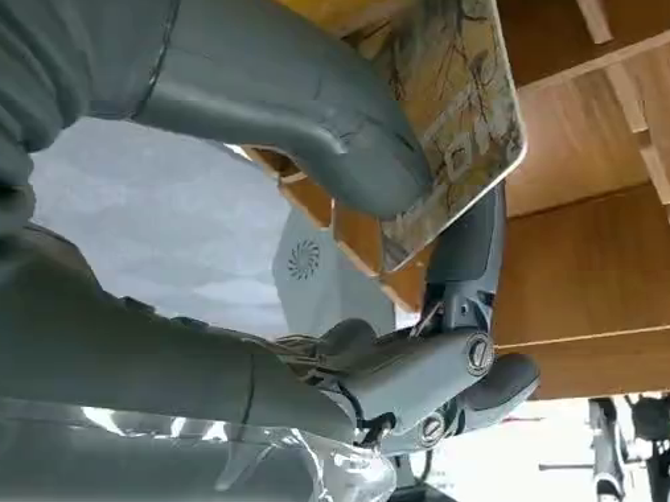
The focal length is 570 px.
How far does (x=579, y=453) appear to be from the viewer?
5.029m

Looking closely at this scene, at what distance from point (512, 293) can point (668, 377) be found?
64 mm

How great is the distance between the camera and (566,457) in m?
5.093

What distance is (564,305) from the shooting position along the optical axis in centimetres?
19.7

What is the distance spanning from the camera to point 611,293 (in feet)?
0.619

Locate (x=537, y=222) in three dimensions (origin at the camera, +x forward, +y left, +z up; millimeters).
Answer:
(218, -80, 11)

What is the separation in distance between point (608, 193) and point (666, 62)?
0.197 feet

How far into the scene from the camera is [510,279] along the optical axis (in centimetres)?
21.5

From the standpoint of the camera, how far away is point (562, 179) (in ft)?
0.675

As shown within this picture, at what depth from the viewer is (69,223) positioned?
2625mm

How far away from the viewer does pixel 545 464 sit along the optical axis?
5.190 metres

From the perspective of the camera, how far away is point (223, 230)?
103.26 inches

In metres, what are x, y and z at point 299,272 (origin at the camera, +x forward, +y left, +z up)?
(1.298, 0.073, -0.048)

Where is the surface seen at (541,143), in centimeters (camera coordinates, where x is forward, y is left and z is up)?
(19.5, -7.3, 3.8)
